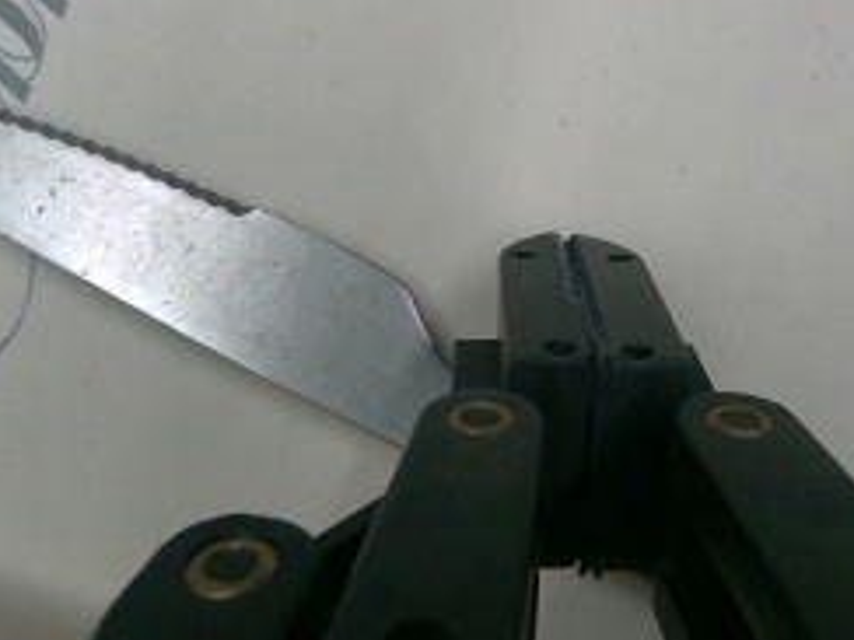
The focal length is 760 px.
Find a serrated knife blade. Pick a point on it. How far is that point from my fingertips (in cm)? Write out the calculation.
Where the fingertips would meet: at (580, 375), depth ≈ 11.2 cm
Serrated knife blade: at (267, 292), depth ≈ 9.8 cm
Forward = object depth − fingertip depth = 9.8 − 11.2 = -1.4 cm
Right of the fingertips ≈ -4.2 cm
Down from the fingertips ≈ -1.2 cm
Straight-line distance = √(forward² + right² + down²) = √((-1.4)² + (-4.2)² + (-1.2)²) = 4.6 cm
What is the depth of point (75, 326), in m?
0.10
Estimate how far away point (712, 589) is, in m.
0.07
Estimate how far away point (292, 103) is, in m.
0.11
